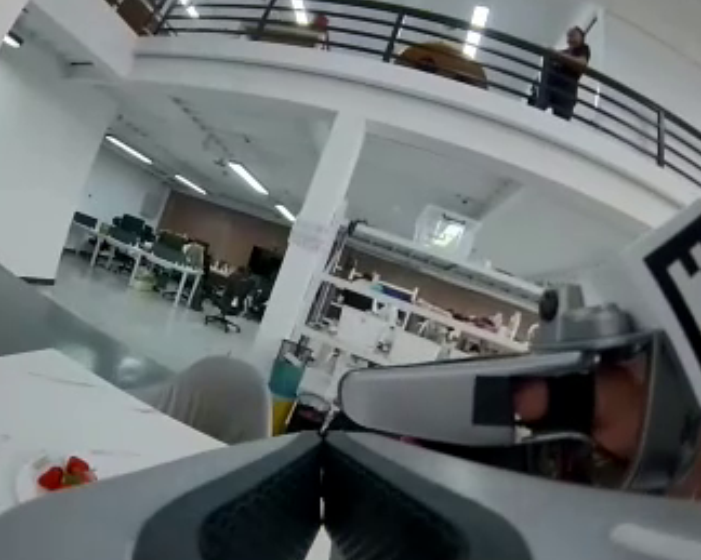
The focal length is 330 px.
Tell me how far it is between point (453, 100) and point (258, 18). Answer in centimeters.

About 220 cm apart.

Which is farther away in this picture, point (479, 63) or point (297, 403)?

Point (479, 63), I'd say.

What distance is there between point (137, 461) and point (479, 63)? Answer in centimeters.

Looks like 338 cm.

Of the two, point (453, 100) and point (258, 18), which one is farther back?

Point (258, 18) is the farther one.

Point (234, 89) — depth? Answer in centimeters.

Somewhere near 237 cm.

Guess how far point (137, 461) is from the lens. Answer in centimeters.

The depth is 42 cm.

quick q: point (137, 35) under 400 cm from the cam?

yep

